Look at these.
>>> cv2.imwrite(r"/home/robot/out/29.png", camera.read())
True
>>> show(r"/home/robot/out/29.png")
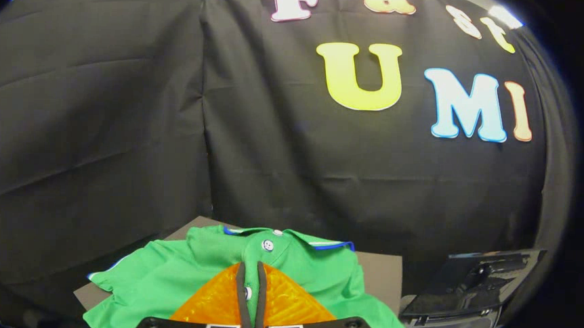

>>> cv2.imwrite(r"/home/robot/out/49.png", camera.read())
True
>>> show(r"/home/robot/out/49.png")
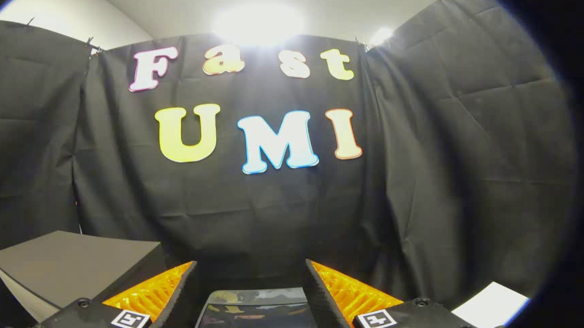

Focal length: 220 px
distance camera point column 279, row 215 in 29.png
Roughly 91.0 cm.

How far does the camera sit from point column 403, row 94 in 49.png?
Roughly 107.8 cm.

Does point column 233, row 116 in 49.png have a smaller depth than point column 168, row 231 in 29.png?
No.

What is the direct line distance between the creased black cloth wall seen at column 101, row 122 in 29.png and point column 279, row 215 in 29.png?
Roughly 78.5 cm.

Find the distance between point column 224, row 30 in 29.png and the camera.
Roughly 73.8 cm.

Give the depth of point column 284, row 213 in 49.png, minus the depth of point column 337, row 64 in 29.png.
22.5 cm.

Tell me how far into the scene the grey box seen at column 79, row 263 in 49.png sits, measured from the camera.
Roughly 20.3 cm.

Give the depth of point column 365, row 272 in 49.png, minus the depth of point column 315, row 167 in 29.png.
23.3 cm.

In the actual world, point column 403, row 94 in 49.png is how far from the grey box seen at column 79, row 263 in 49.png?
Roughly 147.1 cm.

